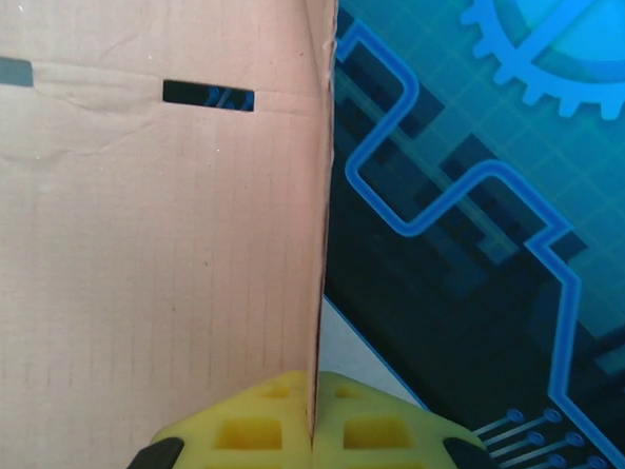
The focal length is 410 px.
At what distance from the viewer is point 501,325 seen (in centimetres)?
51.3

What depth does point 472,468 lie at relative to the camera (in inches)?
2.19

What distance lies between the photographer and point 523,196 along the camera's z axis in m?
0.462

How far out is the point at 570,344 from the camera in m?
0.480

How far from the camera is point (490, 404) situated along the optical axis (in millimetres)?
548

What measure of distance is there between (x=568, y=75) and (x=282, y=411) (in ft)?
1.540

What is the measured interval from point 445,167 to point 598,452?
1.290 ft

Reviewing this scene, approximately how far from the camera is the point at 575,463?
0.515 metres

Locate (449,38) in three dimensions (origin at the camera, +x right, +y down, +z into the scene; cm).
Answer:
(14.9, -21.4, 45.2)

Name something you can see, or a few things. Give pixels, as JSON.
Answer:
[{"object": "blank", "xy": [209, 95]}, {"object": "sheet", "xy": [145, 246]}]

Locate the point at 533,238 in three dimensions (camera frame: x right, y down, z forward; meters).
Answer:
(0.250, 0.005, 0.468)

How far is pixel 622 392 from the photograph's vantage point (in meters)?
0.468

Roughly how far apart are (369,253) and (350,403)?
0.502 metres

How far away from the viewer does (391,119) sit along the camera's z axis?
1.660 ft

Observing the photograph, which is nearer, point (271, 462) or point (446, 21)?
point (271, 462)

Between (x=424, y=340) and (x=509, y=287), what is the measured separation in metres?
0.139

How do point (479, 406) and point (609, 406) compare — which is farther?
point (479, 406)

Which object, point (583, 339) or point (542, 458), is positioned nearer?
point (583, 339)
